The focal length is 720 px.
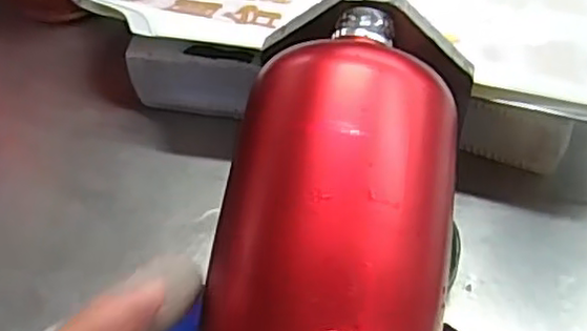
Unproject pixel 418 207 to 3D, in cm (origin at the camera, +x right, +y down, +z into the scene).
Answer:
(4.6, 1.5, 26.0)

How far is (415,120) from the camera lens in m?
0.269

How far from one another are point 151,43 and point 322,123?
0.170 meters

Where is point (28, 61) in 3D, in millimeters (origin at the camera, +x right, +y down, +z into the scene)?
(-168, -67, 467)

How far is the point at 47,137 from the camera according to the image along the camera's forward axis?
430 millimetres

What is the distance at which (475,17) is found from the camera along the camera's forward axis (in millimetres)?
395

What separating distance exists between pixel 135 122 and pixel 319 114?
202 millimetres

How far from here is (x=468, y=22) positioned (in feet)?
1.288

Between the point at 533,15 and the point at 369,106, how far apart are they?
0.178m

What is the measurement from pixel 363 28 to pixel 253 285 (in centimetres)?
11.7

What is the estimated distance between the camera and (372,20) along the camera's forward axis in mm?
298

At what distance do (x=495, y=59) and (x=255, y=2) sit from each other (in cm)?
13.8

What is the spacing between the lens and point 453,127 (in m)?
0.275

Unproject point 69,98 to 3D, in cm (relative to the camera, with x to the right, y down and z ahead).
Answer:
(-13.6, -4.2, 44.6)

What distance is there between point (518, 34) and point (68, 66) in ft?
0.908

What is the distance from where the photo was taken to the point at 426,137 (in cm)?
26.9

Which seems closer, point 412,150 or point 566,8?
point 412,150

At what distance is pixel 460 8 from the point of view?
0.399 m

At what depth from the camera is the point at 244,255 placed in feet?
0.823
